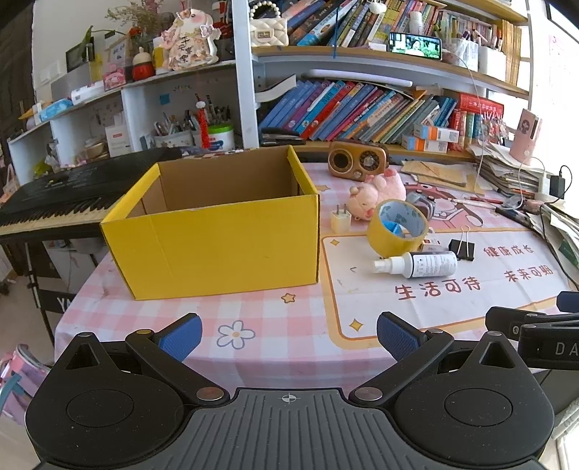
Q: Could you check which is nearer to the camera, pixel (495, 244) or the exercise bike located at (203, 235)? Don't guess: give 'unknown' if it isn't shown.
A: unknown
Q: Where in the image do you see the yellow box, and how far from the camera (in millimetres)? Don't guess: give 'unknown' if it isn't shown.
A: (217, 246), 277 mm
